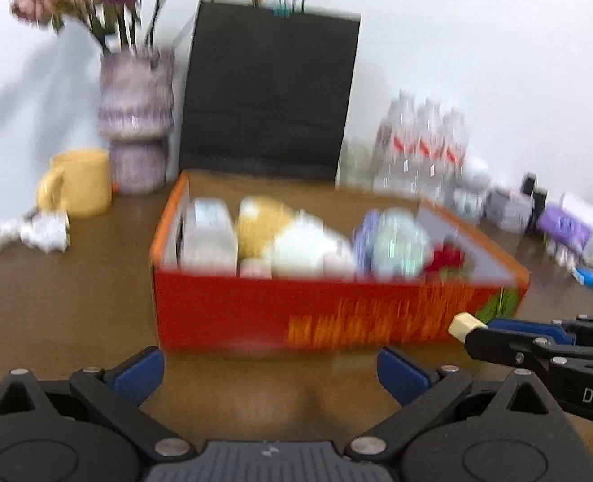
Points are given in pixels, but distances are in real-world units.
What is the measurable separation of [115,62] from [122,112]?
0.275 ft

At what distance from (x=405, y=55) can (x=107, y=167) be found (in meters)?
0.578

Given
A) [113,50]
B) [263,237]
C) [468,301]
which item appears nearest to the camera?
[468,301]

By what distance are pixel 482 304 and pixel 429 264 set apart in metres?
0.084

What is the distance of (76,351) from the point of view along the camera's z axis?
201 mm

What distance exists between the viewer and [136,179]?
501 millimetres

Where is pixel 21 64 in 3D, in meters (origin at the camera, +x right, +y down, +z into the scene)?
(-0.553, -0.385, 0.441)

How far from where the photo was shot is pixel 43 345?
196mm

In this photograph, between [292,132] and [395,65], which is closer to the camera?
[292,132]

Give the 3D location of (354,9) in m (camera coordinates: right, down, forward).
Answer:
(0.117, -0.441, 0.520)

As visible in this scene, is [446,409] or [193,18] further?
[193,18]

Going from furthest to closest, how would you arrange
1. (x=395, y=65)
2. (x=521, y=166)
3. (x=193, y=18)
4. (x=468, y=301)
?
1. (x=521, y=166)
2. (x=395, y=65)
3. (x=193, y=18)
4. (x=468, y=301)

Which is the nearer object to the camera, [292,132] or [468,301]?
[468,301]

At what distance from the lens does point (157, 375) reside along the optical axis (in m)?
0.123

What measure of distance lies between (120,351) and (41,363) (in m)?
0.066

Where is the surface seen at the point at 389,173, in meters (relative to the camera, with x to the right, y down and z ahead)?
(0.183, -0.133, 0.636)

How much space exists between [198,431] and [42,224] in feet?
1.088

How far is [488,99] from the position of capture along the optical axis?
0.630m

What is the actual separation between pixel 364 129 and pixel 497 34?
1.397ft

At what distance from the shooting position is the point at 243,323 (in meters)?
0.211

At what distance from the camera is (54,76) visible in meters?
0.476

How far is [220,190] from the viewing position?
0.394m

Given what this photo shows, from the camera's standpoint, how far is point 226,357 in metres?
0.230
